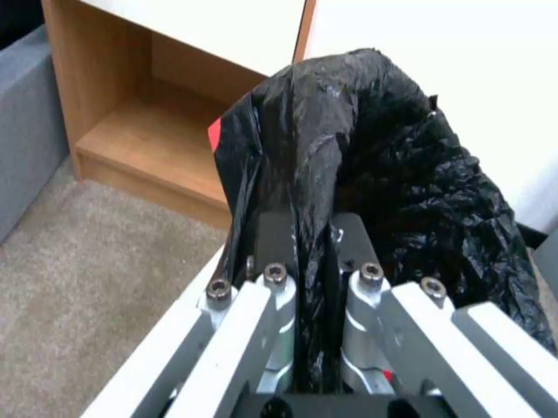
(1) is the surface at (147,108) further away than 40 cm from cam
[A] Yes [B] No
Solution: [A] Yes
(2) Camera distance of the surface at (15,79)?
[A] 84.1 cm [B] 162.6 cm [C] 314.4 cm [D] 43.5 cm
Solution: [D] 43.5 cm
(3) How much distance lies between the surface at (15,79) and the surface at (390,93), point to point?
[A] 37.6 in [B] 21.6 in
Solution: [B] 21.6 in
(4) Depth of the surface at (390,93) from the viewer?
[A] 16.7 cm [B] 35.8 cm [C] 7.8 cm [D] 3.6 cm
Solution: [A] 16.7 cm
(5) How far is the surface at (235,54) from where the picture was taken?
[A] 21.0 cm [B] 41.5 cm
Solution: [B] 41.5 cm
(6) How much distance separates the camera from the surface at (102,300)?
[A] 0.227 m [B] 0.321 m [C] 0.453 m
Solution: [C] 0.453 m
